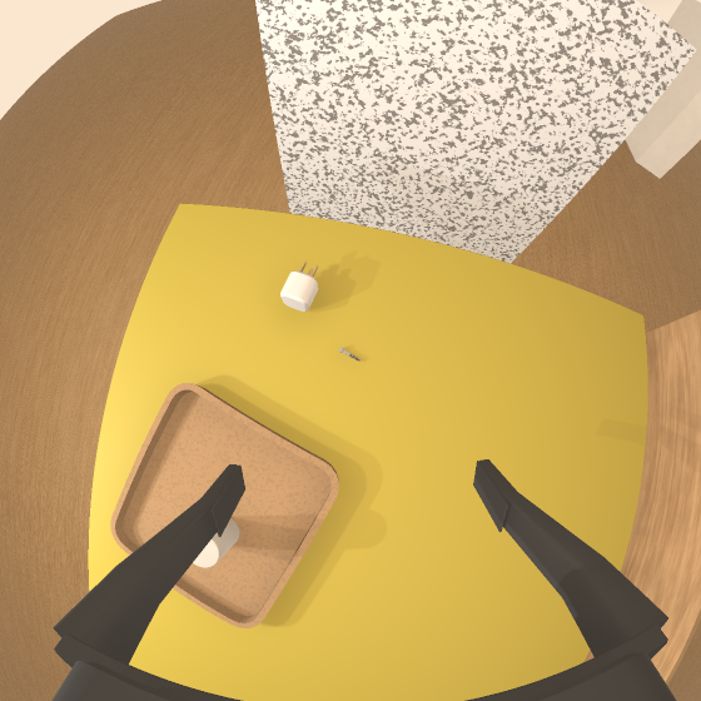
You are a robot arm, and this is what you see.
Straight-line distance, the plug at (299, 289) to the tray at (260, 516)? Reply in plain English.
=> The distance of the plug at (299, 289) from the tray at (260, 516) is about 21.7 cm.
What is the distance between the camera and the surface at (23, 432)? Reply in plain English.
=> Seen from the camera, the surface at (23, 432) lies at a depth of 80.5 cm.
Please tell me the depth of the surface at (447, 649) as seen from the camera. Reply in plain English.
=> The range from the camera to the surface at (447, 649) is 24.1 cm.
